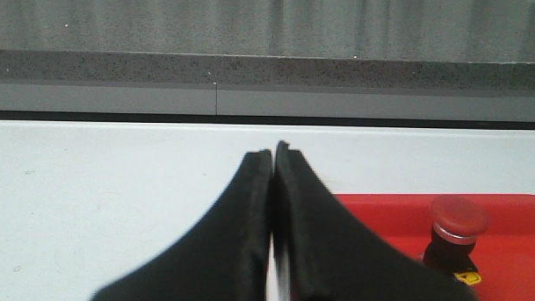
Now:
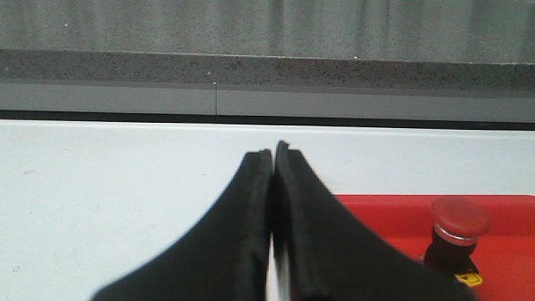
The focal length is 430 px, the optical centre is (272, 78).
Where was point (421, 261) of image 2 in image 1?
[420, 260]
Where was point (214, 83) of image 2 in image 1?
[214, 83]
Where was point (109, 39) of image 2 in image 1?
[109, 39]
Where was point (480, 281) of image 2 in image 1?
[479, 279]
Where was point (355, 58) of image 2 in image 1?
[355, 57]
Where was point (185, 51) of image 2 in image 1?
[185, 51]
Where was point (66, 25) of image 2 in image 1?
[66, 25]
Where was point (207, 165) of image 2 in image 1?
[207, 165]
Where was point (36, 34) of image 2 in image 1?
[36, 35]
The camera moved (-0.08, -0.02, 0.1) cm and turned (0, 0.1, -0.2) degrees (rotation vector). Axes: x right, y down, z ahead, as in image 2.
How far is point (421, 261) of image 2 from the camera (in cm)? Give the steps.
Same point in image 1: (420, 260)
Lens distortion: small
Without the rotation = (420, 260) rotated by (0, -0.1, 0.2) degrees = (419, 260)
Shift in x = 419 - 421 = -2 px, too small to triangulate
Depth by eye ≈ 35.4 cm
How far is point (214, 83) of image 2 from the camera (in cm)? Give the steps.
Same point in image 1: (214, 83)
Lens distortion: small
Without the rotation = (214, 83) rotated by (0, -0.1, 0.2) degrees = (213, 83)
Shift in x = 213 - 214 = -1 px, too small to triangulate
Depth by eye ≈ 55.2 cm
